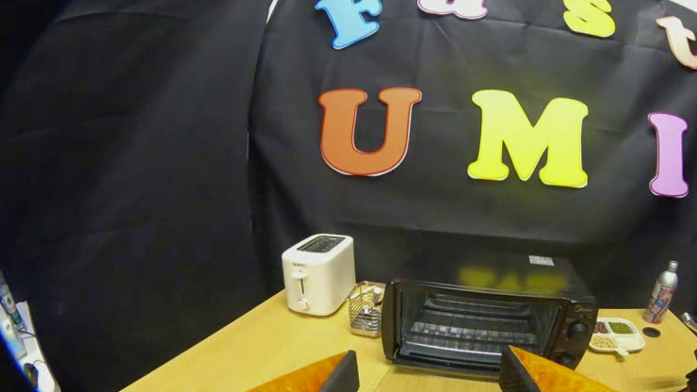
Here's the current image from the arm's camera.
distance from the point at (589, 256) to the point at (544, 107) (centimeters)	47.3
line length the point at (467, 297) to the point at (225, 138) (centimeters)	78.0
the point at (467, 297)-the point at (412, 50) closer to camera	point at (467, 297)
true distance the point at (372, 45) to the point at (686, 269) (centimeters)	124.5
greater camera distance (the point at (225, 138), the point at (589, 256))	point at (225, 138)
the point at (544, 107) camera range (centimeters)	63.4
camera depth of the point at (372, 45) (centimeters)	81.2
depth of the point at (686, 269) (centimeters)	42.6
